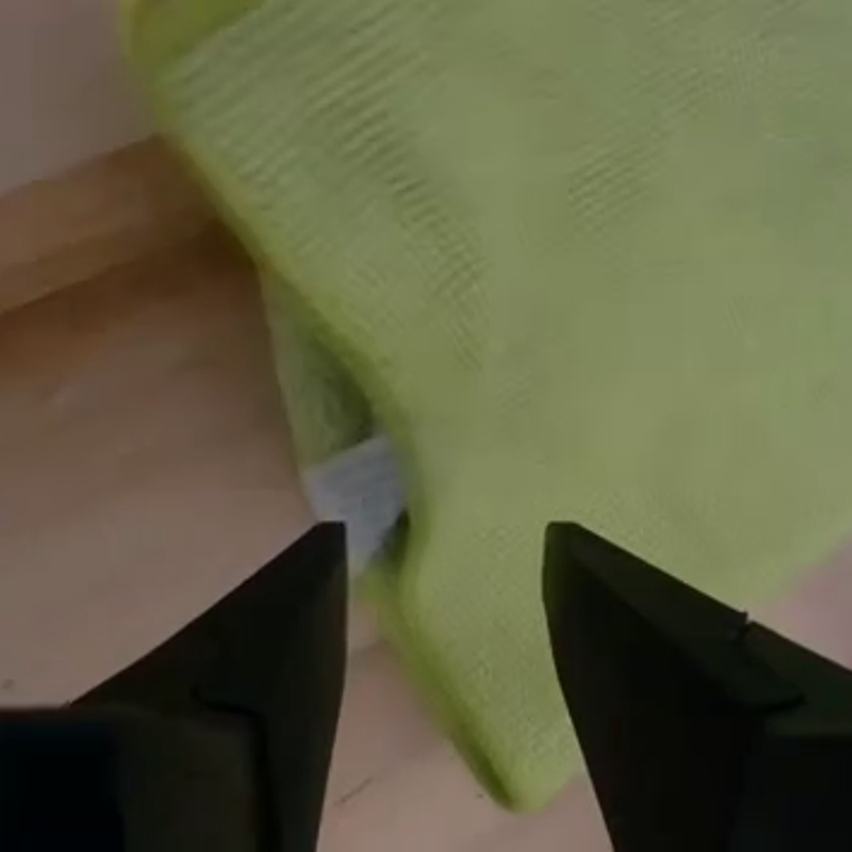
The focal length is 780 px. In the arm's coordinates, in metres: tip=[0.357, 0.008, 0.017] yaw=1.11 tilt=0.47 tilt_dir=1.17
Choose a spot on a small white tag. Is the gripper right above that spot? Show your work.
Small white tag: pixel (354, 483)
Spot straight below the gripper: (391, 512)
Gap right in the picture ~ -0.006 m
Gap up in the picture ~ 0.006 m
Picture right, in the arm's axes = (cos(yaw), sin(yaw)) = (cos(1.11), sin(1.11)) = (0.445, 0.896)
Picture up, in the arm's axes = (-sin(yaw), cos(yaw)) = (-0.896, 0.445)
Move = gap right * picture right + gap up * picture up = -0.006 * (0.445, 0.896) + 0.006 * (-0.896, 0.445) = (-0.008, -0.003) m
Goal = tip + move = (0.357, 0.008) + (-0.008, -0.003) = (0.349, 0.005) m
Distance to move = sqrt((-0.008)**2 + (-0.003)**2) = 0.009 m
Lined up (within 0.02 m)? 0.009 < 0.02, so yes
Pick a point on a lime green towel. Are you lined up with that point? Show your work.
Lime green towel: pixel (694, 238)
Spot straight below the gripper: (391, 512)
Gap right in the picture ~ 0.065 m
Gap up in the picture ~ 0.040 m
Picture right, in the arm's axes = (cos(yaw), sin(yaw)) = (cos(1.11), sin(1.11)) = (0.445, 0.896)
Picture up, in the arm's axes = (-sin(yaw), cos(yaw)) = (-0.896, 0.445)
Move = gap right * picture right + gap up * picture up = 0.065 * (0.445, 0.896) + 0.040 * (-0.896, 0.445) = (-0.007, 0.076) m
Goal = tip + move = (0.357, 0.008) + (-0.007, 0.076) = (0.350, 0.084) m
Distance to move = sqrt((-0.007)**2 + 0.076**2) = 0.076 m
Lined up (within 0.02 m)? 0.076 >= 0.02, so no
